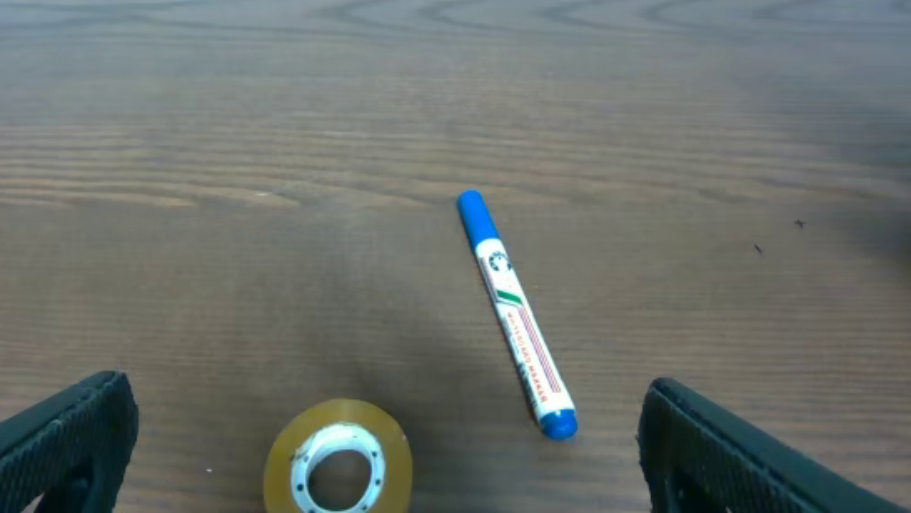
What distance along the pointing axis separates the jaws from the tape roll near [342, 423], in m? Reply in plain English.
The axial distance from the jaws to the tape roll near [342, 423] is 0.086 m.
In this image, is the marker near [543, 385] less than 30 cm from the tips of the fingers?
Yes.
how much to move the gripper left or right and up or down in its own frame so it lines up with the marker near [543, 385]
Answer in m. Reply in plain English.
Aligning the claw with the marker near [543, 385] in the end effector's frame takes 0.069 m right and 0.095 m down.
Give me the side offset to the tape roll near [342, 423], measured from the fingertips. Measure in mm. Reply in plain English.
Lining my fingers up with the tape roll near [342, 423] takes a sideways move of 15 mm left.
